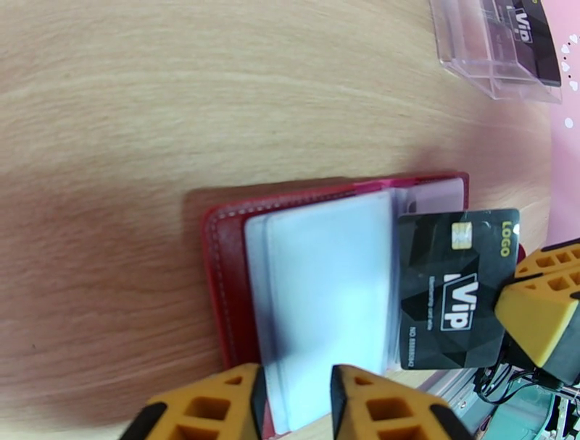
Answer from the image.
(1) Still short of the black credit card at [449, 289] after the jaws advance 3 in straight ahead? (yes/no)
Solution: no
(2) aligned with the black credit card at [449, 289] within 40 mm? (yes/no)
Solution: no
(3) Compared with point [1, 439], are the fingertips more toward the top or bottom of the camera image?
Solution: The fingertips are closer to the top edge than point [1, 439].
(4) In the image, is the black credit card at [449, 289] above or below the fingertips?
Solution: In the image, the black credit card at [449, 289] is above the fingertips.
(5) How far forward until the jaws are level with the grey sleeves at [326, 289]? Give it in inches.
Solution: 1.0 in more.
